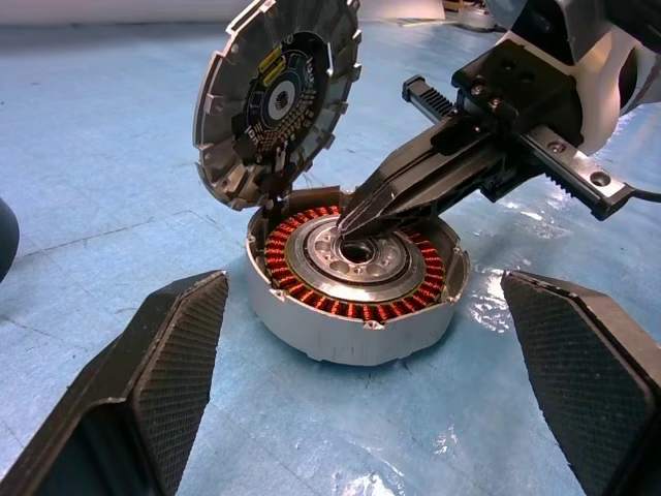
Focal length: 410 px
Tell me the distance from the camera to point (91, 381). Report lengths in centimetres. A rough figure will do. Just the number.
Answer: 6
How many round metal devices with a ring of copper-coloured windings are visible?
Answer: Only one.
How far into the scene is point (558, 282), counting from the camera (centimetres)? A rough figure will do. Just the number.
Answer: 9
Need depth of the spot at pixel (356, 279) from the camera. Report lengths in centimetres. A rough figure will do. Just the number.
Answer: 16
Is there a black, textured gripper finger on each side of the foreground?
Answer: Yes, there is one on each side.
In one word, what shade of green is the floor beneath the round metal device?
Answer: Blue
